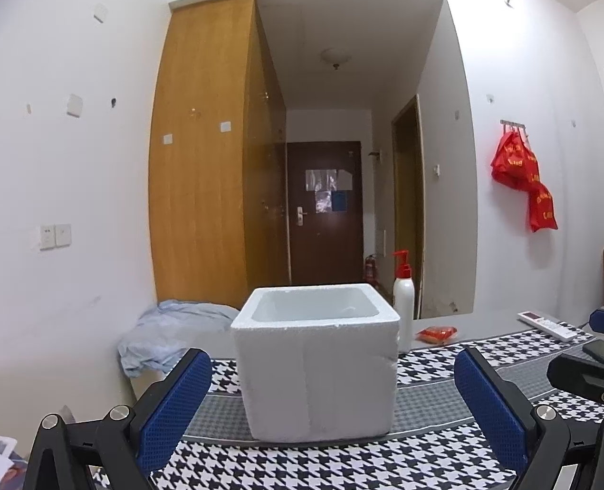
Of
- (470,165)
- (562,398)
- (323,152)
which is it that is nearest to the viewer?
(562,398)

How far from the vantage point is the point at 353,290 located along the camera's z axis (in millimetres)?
436

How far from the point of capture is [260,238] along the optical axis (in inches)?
79.45

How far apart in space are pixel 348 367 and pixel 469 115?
1658 millimetres

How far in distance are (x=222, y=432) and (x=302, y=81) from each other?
11.307 feet

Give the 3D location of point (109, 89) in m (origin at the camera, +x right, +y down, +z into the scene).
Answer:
(-0.959, -0.768, 1.046)

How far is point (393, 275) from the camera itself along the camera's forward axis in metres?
3.17

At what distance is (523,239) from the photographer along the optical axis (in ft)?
4.53

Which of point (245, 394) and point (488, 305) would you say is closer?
point (245, 394)

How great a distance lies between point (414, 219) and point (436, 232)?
95.0 cm

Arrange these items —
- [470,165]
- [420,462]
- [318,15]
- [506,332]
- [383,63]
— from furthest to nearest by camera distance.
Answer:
[383,63], [318,15], [470,165], [506,332], [420,462]

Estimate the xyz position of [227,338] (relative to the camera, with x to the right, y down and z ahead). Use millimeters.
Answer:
(-178, 218, 650)

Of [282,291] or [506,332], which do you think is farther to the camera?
[506,332]

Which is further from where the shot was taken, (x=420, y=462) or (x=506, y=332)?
(x=506, y=332)

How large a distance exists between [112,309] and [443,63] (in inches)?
96.47

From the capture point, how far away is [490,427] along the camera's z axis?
67mm

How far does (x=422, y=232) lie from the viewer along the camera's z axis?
2.25 metres

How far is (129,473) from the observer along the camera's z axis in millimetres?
45

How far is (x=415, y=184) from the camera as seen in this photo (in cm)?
280.8

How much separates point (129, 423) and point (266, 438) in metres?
0.30

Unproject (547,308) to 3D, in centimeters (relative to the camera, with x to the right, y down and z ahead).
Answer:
(162.3, 40.0, 140.7)

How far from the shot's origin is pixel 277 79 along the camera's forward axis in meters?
2.94

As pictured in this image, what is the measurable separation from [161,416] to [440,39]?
2.32 metres
